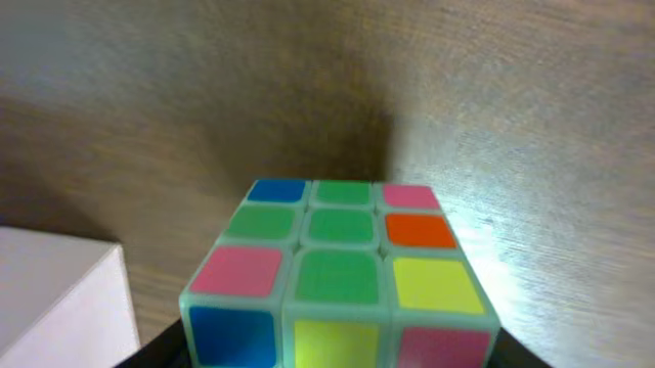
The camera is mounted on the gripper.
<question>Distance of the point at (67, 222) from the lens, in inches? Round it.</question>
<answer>6 in</answer>
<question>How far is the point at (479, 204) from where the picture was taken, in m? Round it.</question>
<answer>0.13 m</answer>
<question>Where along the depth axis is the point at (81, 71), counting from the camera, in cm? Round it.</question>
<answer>12 cm</answer>
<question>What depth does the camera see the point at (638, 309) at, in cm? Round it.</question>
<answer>14 cm</answer>
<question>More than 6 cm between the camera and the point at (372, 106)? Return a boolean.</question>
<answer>True</answer>
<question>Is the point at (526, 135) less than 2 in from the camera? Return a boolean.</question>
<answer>False</answer>
